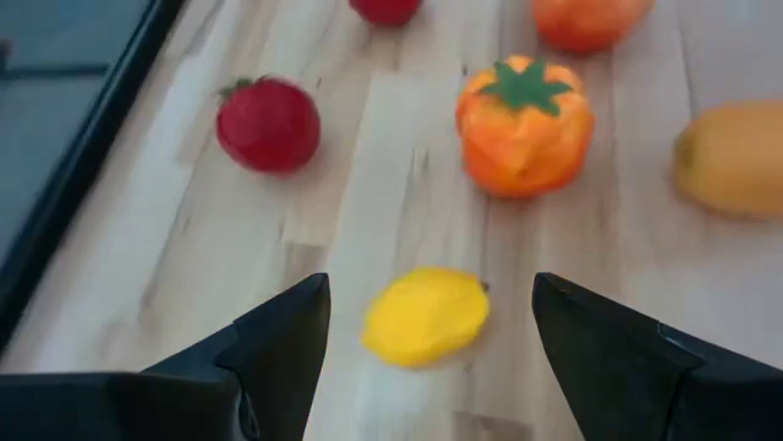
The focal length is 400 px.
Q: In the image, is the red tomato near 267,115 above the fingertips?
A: yes
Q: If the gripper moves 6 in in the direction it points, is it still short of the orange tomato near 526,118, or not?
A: no
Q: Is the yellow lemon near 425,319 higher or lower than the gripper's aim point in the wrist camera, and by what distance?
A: 2.0 in down
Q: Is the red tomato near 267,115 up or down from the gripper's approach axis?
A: up
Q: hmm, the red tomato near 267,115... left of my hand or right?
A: left
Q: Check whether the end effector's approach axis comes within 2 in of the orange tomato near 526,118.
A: no
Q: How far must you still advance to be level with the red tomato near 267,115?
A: around 6.0 in
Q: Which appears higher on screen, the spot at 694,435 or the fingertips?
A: the fingertips
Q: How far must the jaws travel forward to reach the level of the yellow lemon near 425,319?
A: around 2.6 in
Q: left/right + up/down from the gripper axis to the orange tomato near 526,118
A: 2.2 in right, then 1.5 in up
